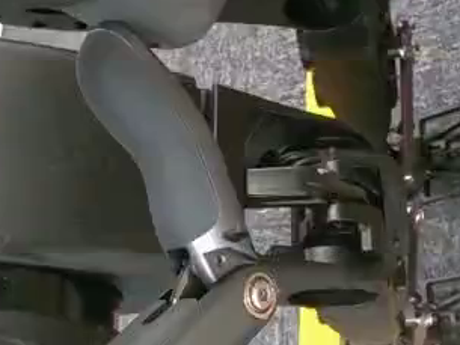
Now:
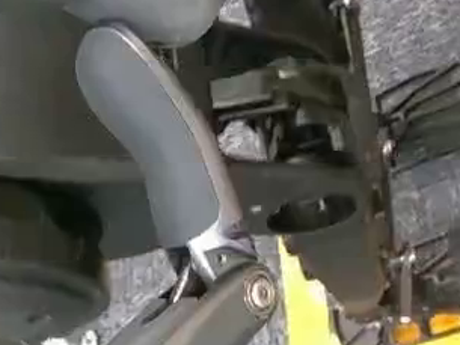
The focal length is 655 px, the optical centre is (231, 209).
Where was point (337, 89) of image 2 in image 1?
[374, 178]
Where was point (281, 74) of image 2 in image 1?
[320, 171]
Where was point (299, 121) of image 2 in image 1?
[332, 214]
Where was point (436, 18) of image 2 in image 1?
out of view
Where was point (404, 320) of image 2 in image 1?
out of view
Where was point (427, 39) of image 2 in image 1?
out of view
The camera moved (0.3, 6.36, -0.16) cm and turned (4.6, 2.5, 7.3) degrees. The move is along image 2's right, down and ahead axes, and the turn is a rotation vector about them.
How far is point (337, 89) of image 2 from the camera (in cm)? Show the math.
In image 1: (374, 178)
Lens distortion: small
With the camera's turn undone = (374, 178) rotated by (-4.6, -2.5, -7.3) degrees = (342, 215)
Disparity in y = 215 − 89 = 126 px
Pixels from centre = 215 − 209 = 6 px
Depth = (focal length × move down − pixels from centre × move ahead) ÷ disparity = (655 × 6.36 − 6 × (-0.16)) ÷ 126 = (4165.8 − (-0.96)) ÷ 126 = 4166.76 ÷ 126 = 33.1 cm
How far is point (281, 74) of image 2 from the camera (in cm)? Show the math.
In image 1: (320, 171)
Lens distortion: small
With the camera's turn undone = (320, 171) rotated by (-4.6, -2.5, -7.3) degrees = (289, 214)
Disparity in y = 214 − 74 = 140 px
Pixels from centre = 214 − 209 = 5 px
Depth = (focal length × move down − pixels from centre × move ahead) ÷ disparity = (655 × 6.36 − 5 × (-0.16)) ÷ 140 = (4165.8 − (-0.8)) ÷ 140 = 4166.6 ÷ 140 = 29.8 cm
